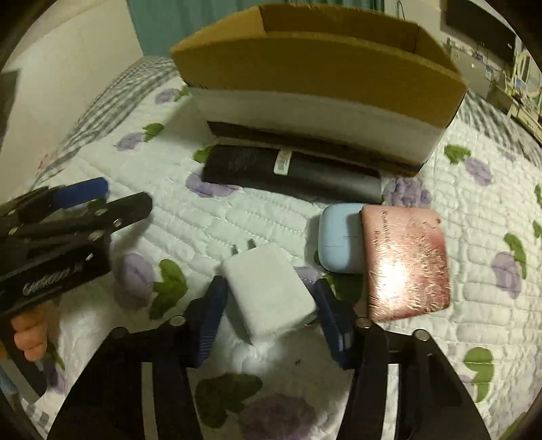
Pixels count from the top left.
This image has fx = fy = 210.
The real-world width of the black rectangular bar near x=291, y=172 is close to 3.5 cm.
